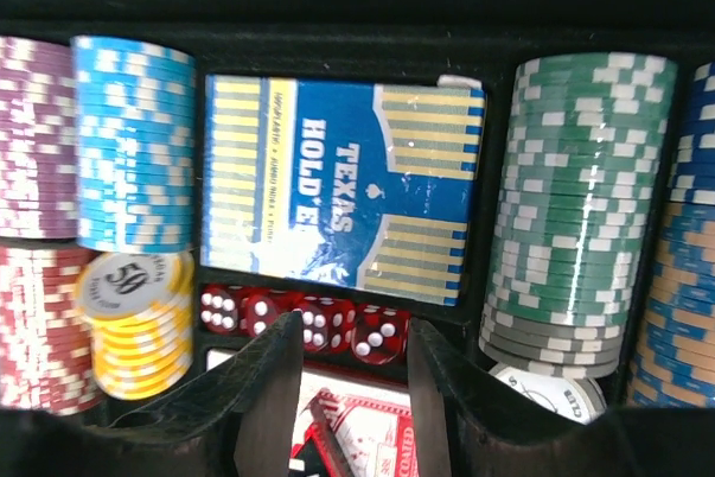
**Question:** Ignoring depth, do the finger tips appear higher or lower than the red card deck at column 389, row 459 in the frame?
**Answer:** higher

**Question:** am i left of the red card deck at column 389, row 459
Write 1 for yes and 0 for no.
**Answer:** 1

